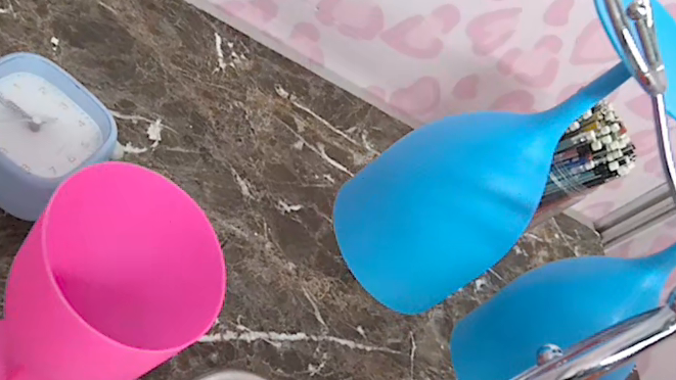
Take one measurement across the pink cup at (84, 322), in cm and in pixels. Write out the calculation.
Actual span ≈ 6.7 cm
Endpoints: (9, 273), (152, 368)
Span in pixels = √((152 − 9)² + (368 − 273)²) = 172 px
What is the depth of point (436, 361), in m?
0.635
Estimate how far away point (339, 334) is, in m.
0.576
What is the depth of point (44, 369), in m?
0.296
